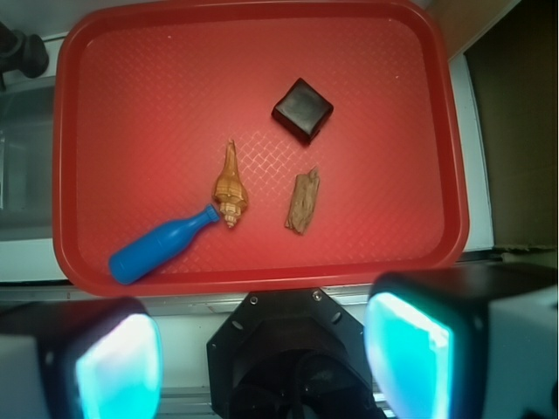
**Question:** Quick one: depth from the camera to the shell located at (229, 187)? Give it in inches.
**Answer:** 10.3 inches

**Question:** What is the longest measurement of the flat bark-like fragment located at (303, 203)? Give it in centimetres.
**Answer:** 6.3 centimetres

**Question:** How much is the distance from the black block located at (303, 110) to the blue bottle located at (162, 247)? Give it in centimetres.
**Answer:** 18.1 centimetres

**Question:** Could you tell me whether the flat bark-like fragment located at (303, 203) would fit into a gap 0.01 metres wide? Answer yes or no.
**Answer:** no

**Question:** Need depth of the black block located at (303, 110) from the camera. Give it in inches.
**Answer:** 10.7 inches

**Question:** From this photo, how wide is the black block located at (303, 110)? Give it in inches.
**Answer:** 1.8 inches

